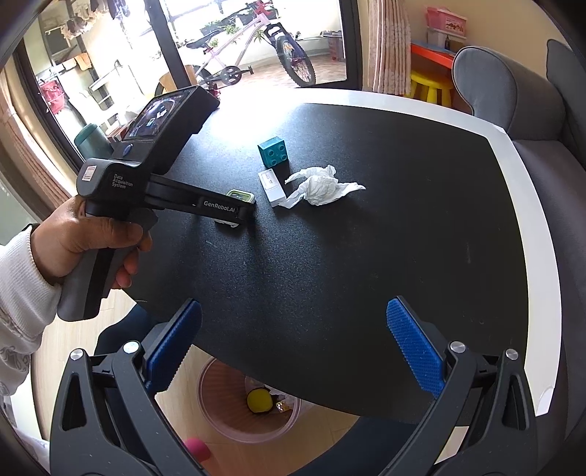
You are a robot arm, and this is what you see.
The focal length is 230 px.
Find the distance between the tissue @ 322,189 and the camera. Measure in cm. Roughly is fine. 23 centimetres
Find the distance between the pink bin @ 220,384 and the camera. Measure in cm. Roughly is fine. 42 centimetres
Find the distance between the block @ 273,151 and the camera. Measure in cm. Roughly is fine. 28 centimetres
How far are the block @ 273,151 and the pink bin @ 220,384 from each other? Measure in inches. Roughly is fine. 19 inches
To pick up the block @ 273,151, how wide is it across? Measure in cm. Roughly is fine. 3 centimetres
